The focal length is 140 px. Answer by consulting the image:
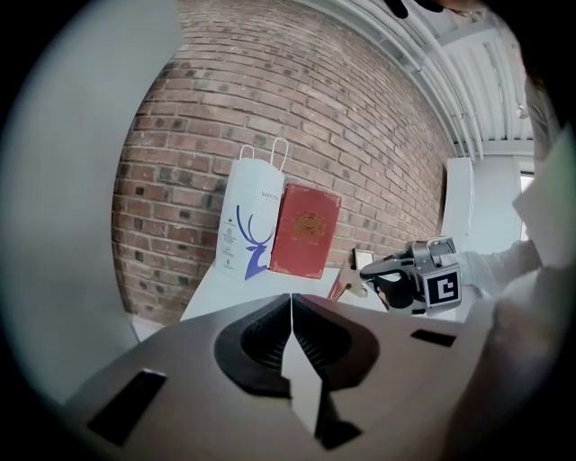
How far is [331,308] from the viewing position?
0.079 meters

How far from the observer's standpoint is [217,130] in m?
0.349

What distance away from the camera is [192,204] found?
371 millimetres

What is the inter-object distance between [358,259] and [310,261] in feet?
0.986

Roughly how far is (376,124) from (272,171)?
2.216ft

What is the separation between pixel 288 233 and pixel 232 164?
0.237 metres

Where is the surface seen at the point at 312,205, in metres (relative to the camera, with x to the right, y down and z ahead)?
(0.072, -0.067, 0.388)

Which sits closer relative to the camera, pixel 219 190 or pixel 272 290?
pixel 272 290

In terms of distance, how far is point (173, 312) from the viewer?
396 millimetres

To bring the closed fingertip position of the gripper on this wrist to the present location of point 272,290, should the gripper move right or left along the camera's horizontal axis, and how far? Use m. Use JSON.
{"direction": "left", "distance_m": 0.045}

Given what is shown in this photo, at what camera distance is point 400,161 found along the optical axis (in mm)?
608

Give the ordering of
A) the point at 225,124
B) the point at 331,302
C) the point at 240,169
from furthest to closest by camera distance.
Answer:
1. the point at 225,124
2. the point at 240,169
3. the point at 331,302

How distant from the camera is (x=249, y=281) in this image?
12.38 inches

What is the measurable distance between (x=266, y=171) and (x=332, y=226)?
0.807 feet

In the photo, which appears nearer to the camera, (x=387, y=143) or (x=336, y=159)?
(x=336, y=159)

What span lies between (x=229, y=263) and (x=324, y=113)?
62.7cm

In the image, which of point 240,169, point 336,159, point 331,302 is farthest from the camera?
point 336,159

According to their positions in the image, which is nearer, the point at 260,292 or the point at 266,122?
the point at 260,292

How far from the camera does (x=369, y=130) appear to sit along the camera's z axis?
51.1 centimetres

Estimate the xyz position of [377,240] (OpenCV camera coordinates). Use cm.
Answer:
(47.1, 6.3, 63.8)

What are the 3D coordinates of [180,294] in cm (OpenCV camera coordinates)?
(-40.1, 24.7, 39.8)

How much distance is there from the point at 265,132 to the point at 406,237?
1.001 metres

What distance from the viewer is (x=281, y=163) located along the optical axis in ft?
1.413

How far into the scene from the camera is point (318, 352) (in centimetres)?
7.1

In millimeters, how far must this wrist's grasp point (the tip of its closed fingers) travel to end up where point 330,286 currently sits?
325

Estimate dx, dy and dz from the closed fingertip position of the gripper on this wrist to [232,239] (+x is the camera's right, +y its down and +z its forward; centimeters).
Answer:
(-13.3, -3.0, 18.3)

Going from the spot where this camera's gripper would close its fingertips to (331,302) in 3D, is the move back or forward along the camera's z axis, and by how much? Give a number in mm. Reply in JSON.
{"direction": "back", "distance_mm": 22}
